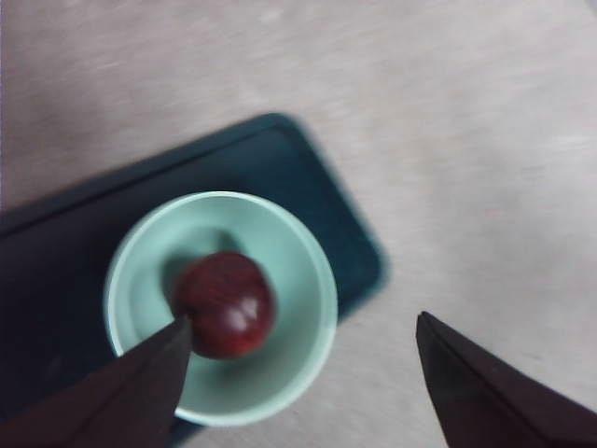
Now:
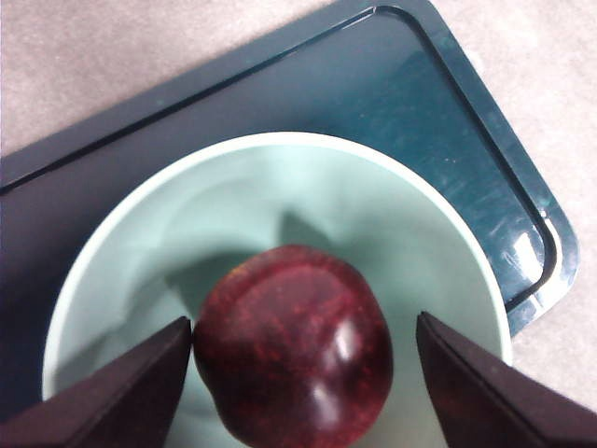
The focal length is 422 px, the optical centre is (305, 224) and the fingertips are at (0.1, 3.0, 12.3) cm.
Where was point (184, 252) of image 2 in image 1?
[163, 255]
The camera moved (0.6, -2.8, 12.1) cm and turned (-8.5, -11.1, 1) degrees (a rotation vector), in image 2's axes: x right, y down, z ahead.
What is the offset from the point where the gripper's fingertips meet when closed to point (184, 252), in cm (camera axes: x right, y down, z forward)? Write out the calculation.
Match in image 1: (163, 255)
Lens distortion: small
With the camera's turn undone = (163, 255) rotated by (8.5, 11.1, -1) degrees = (250, 194)
Parallax in x = 250 - 184 = 66 px
Pixels from centre = 250 - 305 = -55 px
Depth = (focal length · move right - pixels from centre · move ahead) / parallax = (422 · 0.6 - (-55) · 12.1) / 66 = (253.2 - (-665.5)) / 66 = 918.7 / 66 = 13.9 cm
Right of the camera = (x - centre x) · depth / focal length = (184 - 305) · 13.9 / 422 = -4.0 cm
Down from the camera = (y - centre y) · depth / focal length = (252 - 224) · 13.9 / 422 = 0.9 cm
From the fingertips = (right, down, depth) - fingertips = (-4.0, 0.9, 13.9) - (0.1, 3.0, 12.3) = (-4.1, -2.1, 1.6) cm
Would the fingertips close on that exact spot? no
